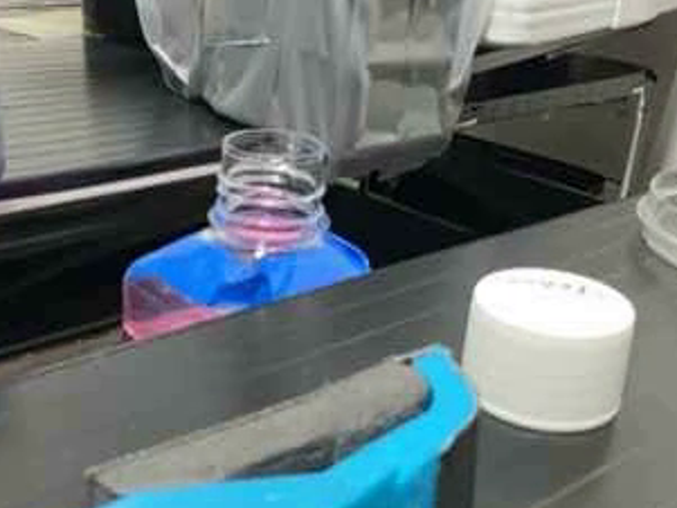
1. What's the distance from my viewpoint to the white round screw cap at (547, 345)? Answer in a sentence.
From where the picture was taken, the white round screw cap at (547, 345) is about 22.4 cm away.
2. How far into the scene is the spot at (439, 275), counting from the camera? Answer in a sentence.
From where the picture was taken, the spot at (439, 275) is about 31.6 cm away.
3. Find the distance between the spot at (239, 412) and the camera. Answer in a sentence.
Along the camera's viewing axis, the spot at (239, 412) is 22.7 cm out.
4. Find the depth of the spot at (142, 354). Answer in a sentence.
The distance from the camera to the spot at (142, 354) is 25.0 cm.
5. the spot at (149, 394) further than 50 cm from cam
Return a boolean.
false
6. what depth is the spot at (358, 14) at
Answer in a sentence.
Looking through the camera, the spot at (358, 14) is about 39.6 cm away.
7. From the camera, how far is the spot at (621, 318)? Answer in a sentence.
The spot at (621, 318) has a depth from the camera of 23.1 cm.
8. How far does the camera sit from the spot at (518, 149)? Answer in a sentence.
In this image, the depth of the spot at (518, 149) is roughly 77.4 cm.
